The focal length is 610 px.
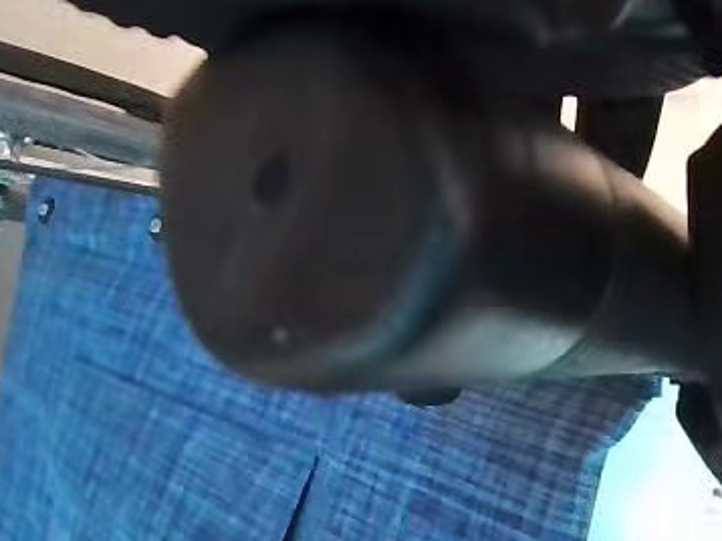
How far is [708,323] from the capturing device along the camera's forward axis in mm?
80

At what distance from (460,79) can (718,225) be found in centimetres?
4.5

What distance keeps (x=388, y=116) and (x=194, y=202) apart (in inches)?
0.94

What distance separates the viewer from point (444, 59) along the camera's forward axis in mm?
53

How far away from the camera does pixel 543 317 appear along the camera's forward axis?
0.062m

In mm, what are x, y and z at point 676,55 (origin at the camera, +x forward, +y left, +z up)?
(67, -36, 25)

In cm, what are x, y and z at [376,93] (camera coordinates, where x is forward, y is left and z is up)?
(5.1, -0.1, 1.4)

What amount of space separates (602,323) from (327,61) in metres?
0.045

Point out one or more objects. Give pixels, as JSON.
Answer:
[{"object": "push handle", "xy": [343, 237]}]

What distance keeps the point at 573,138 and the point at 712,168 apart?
23 mm

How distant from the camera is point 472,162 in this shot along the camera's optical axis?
50 mm

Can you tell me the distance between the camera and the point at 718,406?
8.3 cm

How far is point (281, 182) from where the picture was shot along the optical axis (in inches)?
2.23

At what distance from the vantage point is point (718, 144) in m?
0.073

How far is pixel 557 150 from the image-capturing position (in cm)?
6.1
